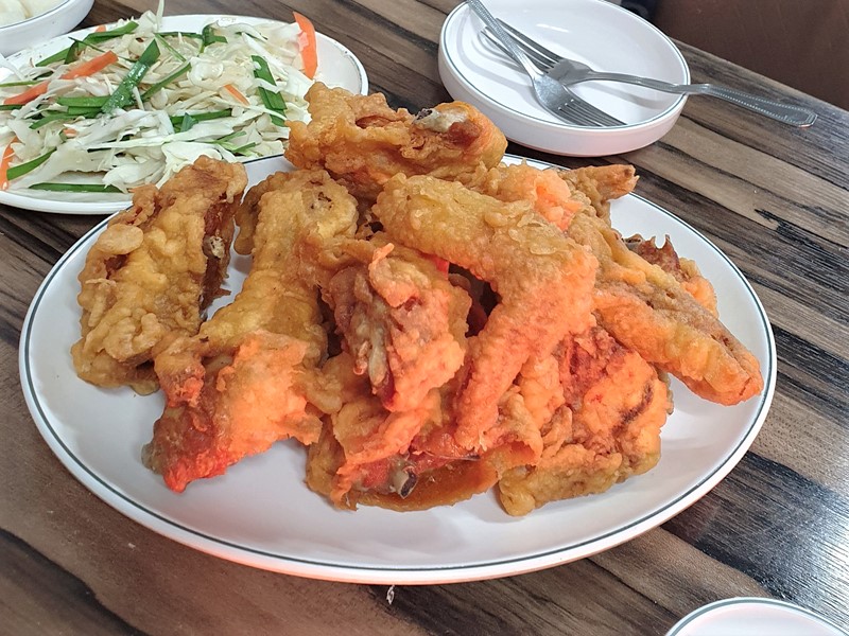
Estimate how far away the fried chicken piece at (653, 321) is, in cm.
25.2
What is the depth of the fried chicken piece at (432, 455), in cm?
22.4
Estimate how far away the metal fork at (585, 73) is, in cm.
37.9
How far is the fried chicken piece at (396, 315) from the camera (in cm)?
22.3
